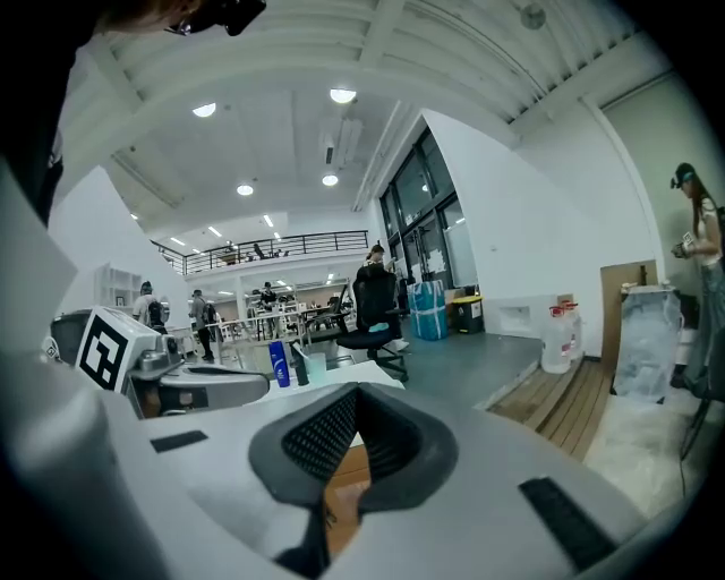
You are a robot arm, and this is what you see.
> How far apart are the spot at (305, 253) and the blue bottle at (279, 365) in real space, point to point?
5.66m
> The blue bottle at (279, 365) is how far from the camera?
0.56m
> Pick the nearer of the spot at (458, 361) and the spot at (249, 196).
The spot at (458, 361)
